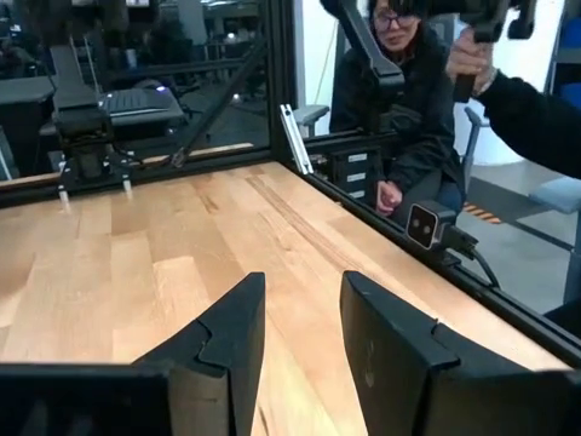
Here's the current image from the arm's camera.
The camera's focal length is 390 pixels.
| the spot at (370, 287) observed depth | 3.7 in |
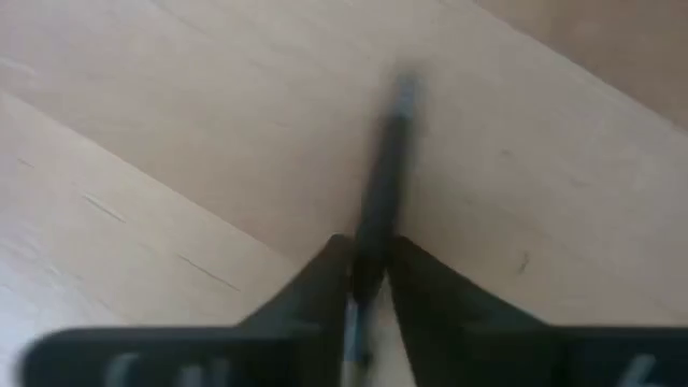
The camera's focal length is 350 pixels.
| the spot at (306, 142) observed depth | 3.4 in |
